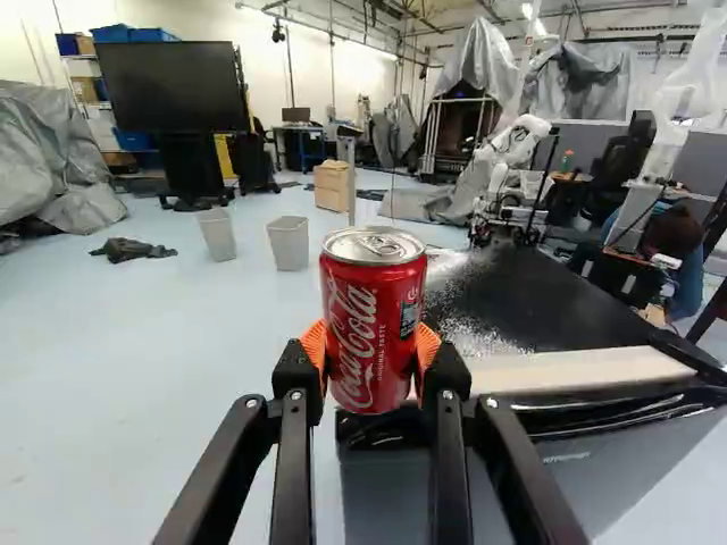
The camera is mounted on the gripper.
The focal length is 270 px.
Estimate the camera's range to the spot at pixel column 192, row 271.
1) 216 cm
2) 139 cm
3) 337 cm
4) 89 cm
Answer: 1
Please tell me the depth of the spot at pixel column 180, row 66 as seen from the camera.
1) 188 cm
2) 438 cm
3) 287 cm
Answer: 3
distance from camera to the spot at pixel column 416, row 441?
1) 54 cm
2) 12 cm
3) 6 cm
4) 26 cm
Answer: 4
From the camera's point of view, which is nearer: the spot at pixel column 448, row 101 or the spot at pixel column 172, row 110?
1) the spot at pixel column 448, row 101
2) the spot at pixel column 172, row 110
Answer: 2
